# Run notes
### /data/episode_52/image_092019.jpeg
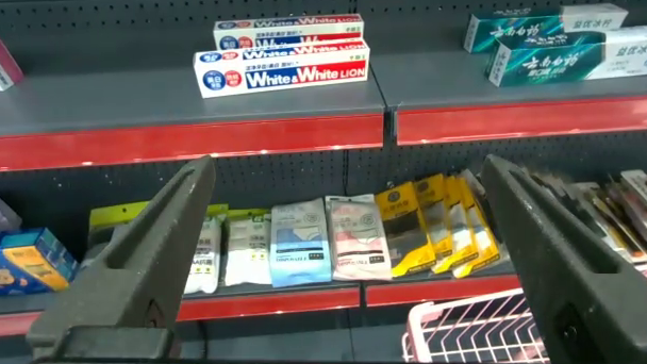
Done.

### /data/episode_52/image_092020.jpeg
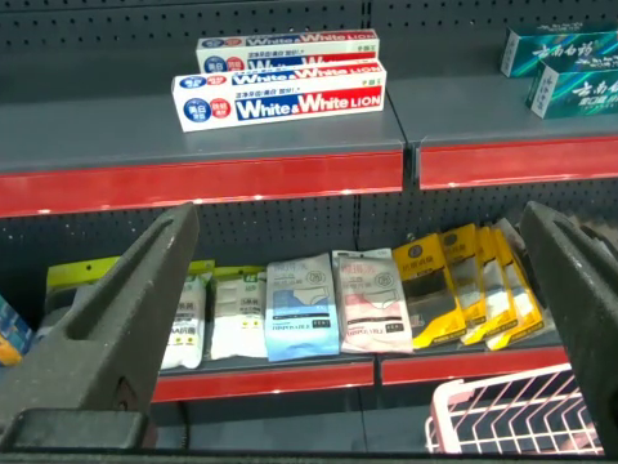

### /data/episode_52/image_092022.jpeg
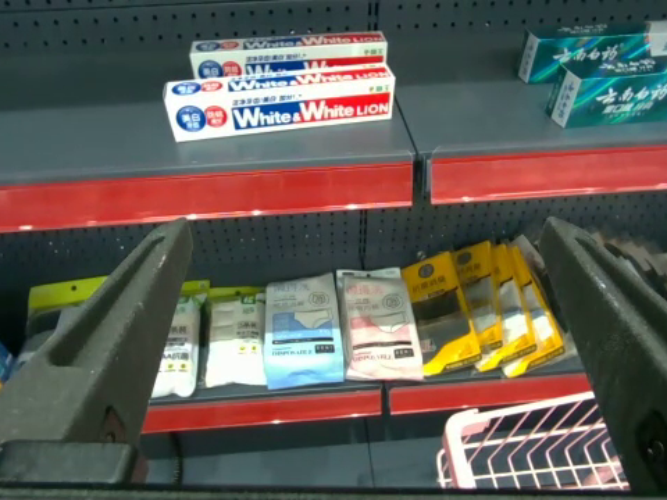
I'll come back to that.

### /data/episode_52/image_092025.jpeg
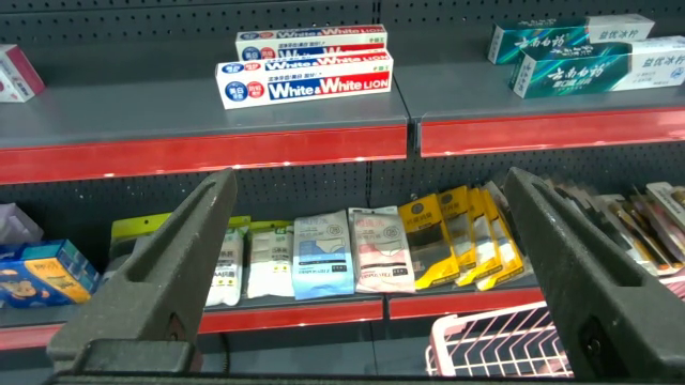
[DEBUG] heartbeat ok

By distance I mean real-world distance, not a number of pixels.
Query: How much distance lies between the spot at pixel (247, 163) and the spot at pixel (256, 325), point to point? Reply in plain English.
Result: 439 millimeters
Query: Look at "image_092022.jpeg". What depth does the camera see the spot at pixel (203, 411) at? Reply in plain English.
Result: That's 690 millimeters.
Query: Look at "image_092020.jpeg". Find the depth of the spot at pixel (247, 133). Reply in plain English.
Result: Roughly 414 millimeters from the viewpoint.
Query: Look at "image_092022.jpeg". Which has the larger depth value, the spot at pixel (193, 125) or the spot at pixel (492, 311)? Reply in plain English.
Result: It would be the spot at pixel (492, 311).
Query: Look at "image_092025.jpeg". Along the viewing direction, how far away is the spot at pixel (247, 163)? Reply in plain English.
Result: The spot at pixel (247, 163) sits about 392 millimeters away.
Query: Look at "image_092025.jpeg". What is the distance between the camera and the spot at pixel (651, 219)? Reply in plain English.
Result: That's 885 millimeters.
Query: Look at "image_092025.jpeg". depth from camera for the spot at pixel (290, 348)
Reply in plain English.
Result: Somewhere near 1011 millimeters.
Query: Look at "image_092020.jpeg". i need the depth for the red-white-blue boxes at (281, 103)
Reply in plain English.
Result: It's about 418 millimeters away.
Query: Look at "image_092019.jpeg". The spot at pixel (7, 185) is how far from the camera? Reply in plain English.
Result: Its depth is about 771 millimeters.
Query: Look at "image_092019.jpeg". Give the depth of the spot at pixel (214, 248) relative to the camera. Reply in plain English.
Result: I'd estimate 741 millimeters.
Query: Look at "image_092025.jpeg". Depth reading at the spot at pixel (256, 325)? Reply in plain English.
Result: Around 704 millimeters.
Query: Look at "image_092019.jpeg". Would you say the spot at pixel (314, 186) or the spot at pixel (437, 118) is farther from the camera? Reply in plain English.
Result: The farther one is the spot at pixel (314, 186).
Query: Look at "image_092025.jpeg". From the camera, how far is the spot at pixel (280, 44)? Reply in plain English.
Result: 478 millimeters, roughly.
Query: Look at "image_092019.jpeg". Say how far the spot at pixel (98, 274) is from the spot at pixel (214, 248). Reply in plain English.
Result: It's about 701 millimeters.
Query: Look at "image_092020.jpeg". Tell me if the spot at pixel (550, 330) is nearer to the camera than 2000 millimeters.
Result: Yep.
